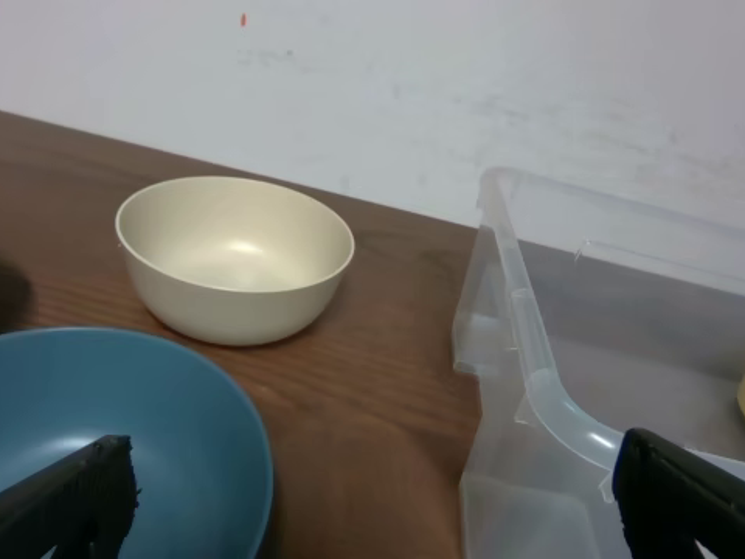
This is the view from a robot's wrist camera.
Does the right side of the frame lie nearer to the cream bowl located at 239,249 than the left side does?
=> no
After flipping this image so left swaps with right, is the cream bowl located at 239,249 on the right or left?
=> right
